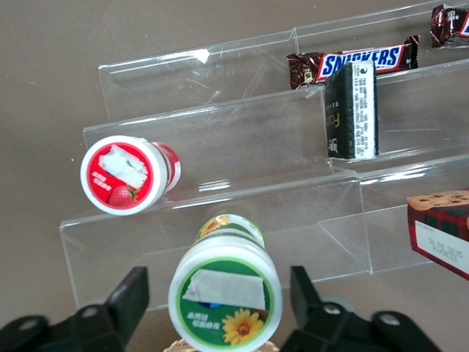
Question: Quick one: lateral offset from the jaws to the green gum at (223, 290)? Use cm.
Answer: 0.3 cm to the right

